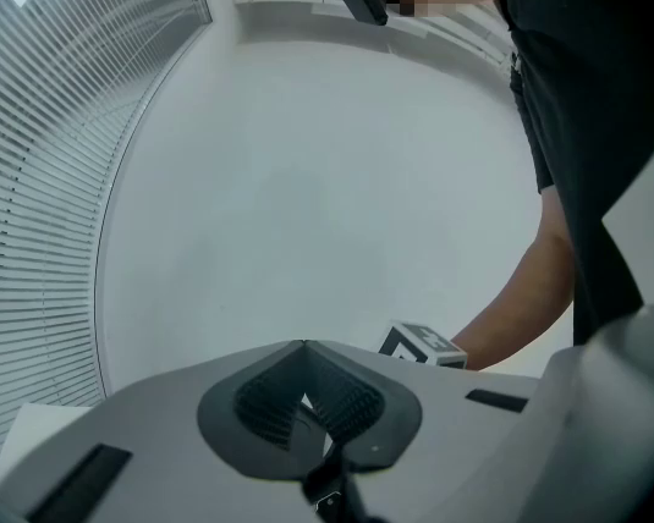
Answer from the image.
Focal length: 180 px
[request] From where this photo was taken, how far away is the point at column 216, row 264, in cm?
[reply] Estimated at 63.5 cm.
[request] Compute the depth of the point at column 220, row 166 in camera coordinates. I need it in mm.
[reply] 626 mm from the camera.
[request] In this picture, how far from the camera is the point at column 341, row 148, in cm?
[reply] Maybe 69.7 cm.
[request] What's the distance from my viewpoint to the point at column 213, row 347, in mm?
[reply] Roughly 641 mm.
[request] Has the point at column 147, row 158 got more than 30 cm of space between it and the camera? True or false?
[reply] true
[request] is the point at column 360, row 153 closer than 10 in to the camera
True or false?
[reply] false
